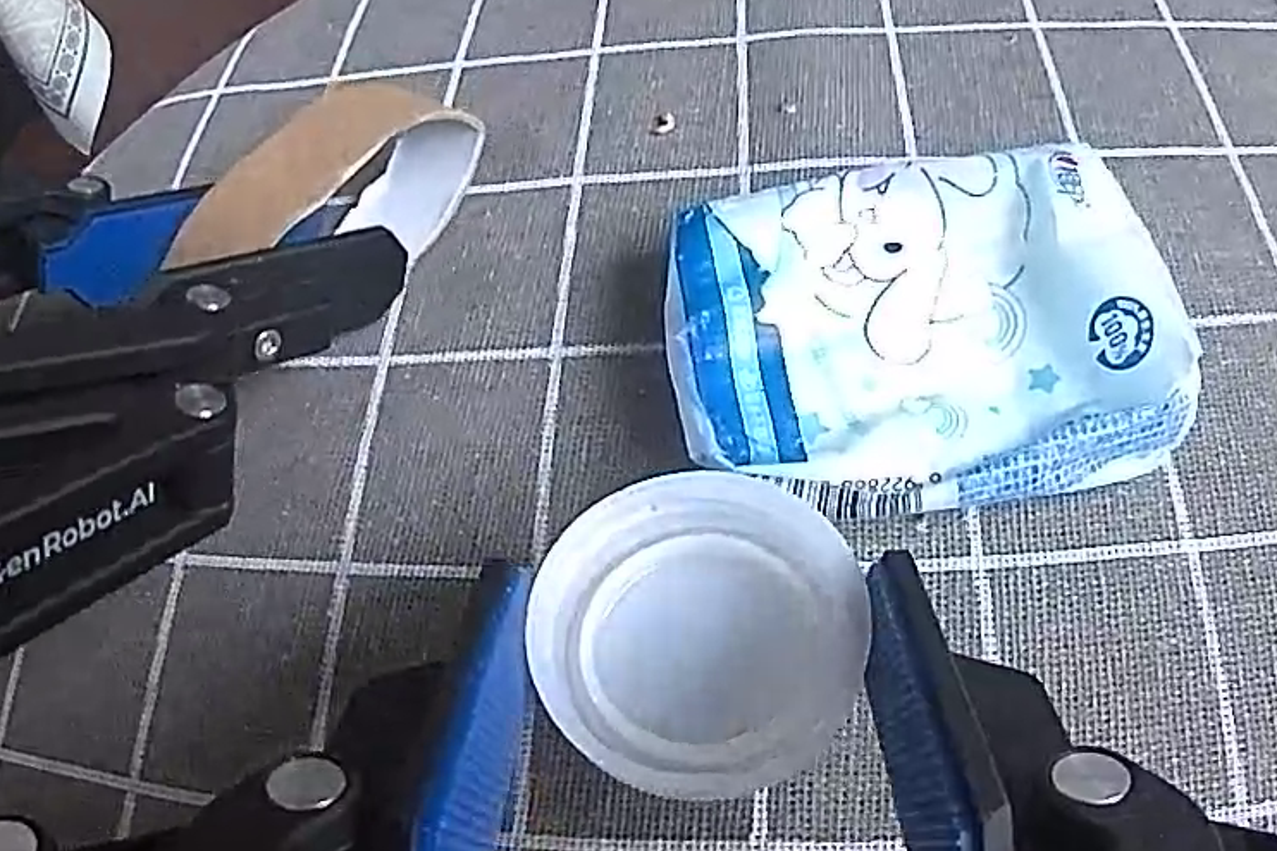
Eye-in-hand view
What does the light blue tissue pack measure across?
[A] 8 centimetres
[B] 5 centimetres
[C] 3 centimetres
A
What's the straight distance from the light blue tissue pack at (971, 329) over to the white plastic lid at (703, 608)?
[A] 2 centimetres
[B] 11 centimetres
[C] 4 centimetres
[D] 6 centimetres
D
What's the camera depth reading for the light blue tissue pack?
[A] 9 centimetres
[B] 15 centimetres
B
